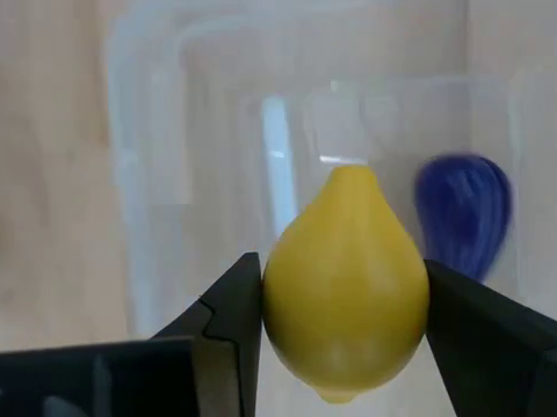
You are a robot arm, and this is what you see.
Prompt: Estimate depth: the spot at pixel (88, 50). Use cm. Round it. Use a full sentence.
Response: The range from the camera to the spot at pixel (88, 50) is 21 cm.

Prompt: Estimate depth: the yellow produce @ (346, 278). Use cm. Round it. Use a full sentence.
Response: The range from the camera to the yellow produce @ (346, 278) is 8 cm.

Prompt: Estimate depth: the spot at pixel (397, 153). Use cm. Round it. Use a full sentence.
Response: The range from the camera to the spot at pixel (397, 153) is 17 cm.

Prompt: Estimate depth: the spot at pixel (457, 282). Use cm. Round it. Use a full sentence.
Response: The range from the camera to the spot at pixel (457, 282) is 9 cm.

